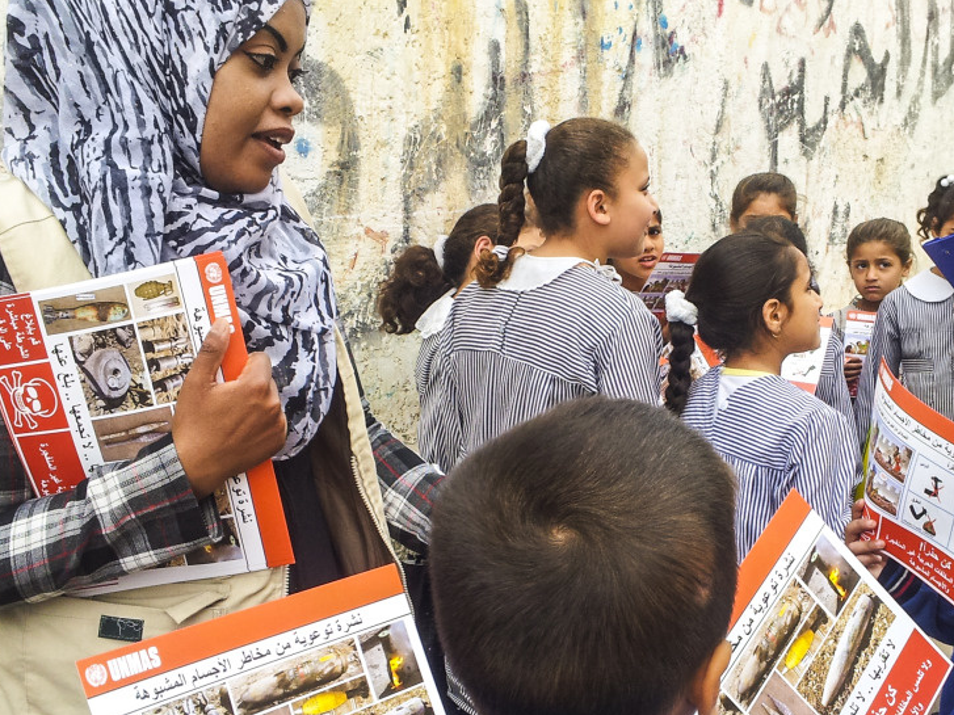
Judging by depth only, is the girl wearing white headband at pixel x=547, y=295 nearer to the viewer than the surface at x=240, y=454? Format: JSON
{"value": false}
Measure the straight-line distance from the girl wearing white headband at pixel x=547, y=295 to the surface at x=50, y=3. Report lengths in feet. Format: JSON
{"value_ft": 2.9}
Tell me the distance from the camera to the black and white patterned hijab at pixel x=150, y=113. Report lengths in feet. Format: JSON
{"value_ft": 4.5}
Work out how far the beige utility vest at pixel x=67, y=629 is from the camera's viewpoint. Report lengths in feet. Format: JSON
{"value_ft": 4.3}
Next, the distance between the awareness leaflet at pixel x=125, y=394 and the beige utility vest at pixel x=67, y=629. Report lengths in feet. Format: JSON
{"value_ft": 0.7}
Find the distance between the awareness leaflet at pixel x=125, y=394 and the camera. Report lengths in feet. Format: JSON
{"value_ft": 4.2}
